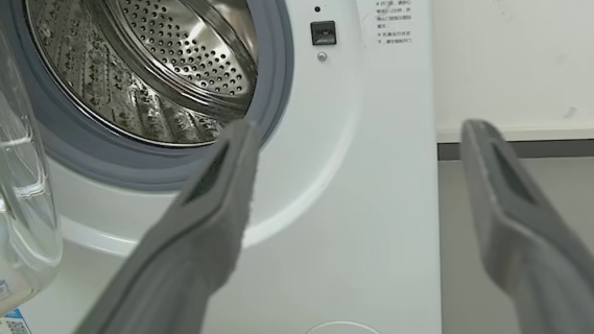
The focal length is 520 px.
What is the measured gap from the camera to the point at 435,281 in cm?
55.9

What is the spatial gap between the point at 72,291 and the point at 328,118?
15.92 inches

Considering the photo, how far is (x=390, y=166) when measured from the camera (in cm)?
49.5

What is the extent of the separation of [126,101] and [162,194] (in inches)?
11.22

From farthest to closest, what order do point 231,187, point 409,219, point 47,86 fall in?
point 47,86 → point 409,219 → point 231,187

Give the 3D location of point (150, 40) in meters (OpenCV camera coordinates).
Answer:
(-0.244, -0.212, 0.863)

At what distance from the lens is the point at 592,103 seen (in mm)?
1007

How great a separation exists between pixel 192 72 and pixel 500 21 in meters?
0.598

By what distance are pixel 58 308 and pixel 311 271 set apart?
34.4 cm

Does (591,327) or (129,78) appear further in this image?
(129,78)

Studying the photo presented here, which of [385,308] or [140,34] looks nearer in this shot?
[385,308]

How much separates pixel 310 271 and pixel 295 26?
27.4 cm

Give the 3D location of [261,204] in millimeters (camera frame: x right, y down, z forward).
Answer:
(-38, 39, 570)

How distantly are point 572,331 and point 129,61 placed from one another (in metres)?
0.867

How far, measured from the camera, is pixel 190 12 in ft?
2.766

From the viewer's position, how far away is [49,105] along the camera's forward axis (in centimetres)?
59.8

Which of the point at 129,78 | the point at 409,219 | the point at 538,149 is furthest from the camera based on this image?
the point at 538,149

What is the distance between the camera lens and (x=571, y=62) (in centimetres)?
97.3

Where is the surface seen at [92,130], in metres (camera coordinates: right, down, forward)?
(-0.241, -0.044, 0.630)

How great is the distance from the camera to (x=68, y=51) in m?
0.757

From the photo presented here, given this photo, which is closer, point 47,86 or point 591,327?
point 591,327

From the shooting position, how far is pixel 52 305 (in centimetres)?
69.7

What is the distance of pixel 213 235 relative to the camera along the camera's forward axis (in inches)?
3.51
